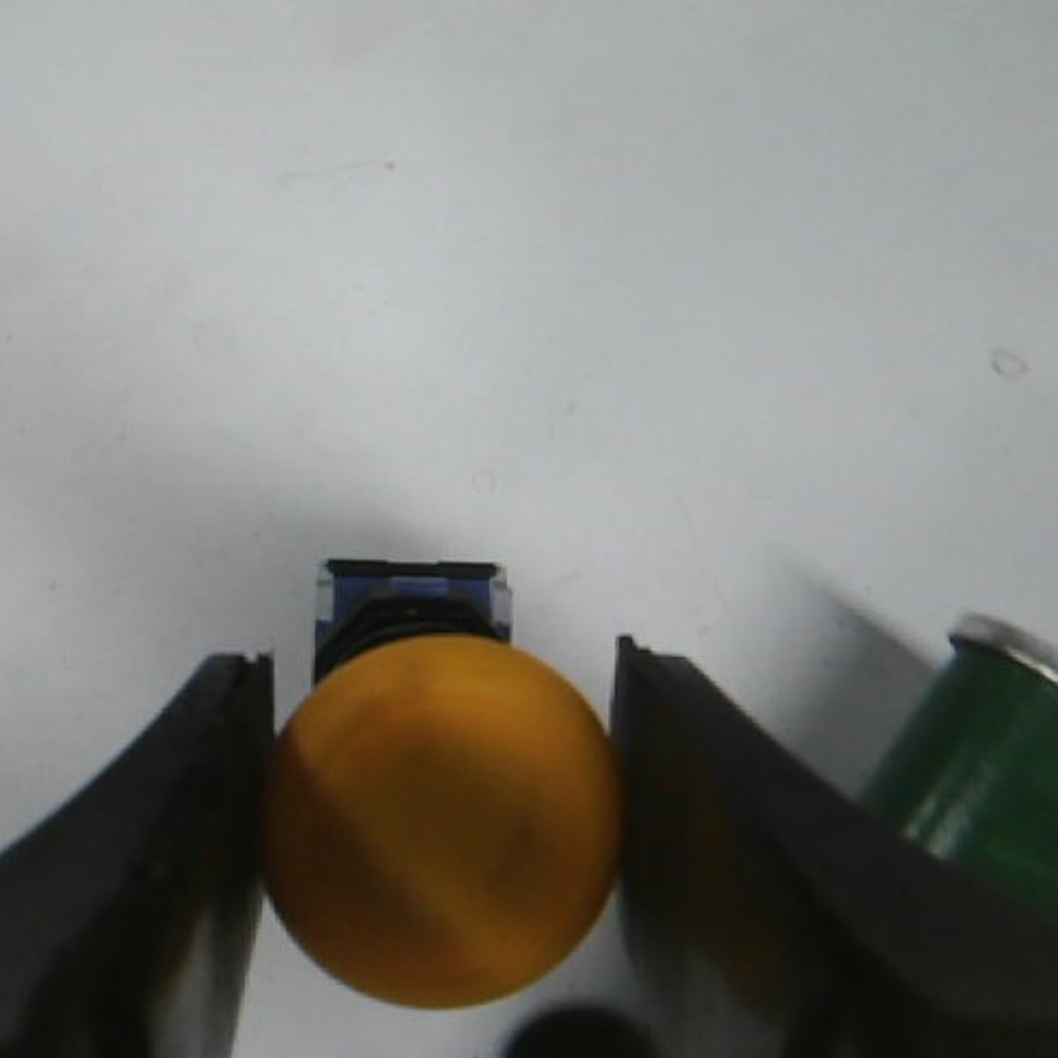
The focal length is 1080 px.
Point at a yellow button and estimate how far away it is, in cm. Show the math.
Location: (444, 821)
Edge pixels: (441, 633), (441, 1008)
Size in pixels = 1008 - 633 = 375 px
Actual size ≈ 3.7 cm
Depth = focal length * actual size / size in pixels = 1080 * 3.7 / 375 = 10.7 cm
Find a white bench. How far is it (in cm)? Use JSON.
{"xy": [461, 263], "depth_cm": 23.9}
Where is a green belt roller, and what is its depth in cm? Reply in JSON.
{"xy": [1019, 772], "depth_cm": 17.6}
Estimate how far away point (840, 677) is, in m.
0.247
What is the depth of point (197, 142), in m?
0.233
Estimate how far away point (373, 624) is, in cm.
14.1
